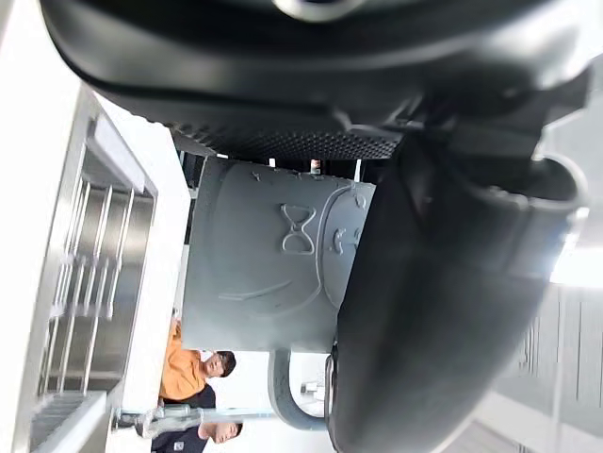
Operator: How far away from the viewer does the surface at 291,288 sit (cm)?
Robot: 8.5
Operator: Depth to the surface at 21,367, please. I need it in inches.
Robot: 8.7
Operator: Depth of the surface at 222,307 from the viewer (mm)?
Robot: 85
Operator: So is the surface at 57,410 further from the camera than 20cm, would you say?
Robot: Yes.
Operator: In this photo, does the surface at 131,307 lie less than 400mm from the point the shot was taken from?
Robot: No.
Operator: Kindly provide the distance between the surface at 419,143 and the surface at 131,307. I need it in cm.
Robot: 66.6
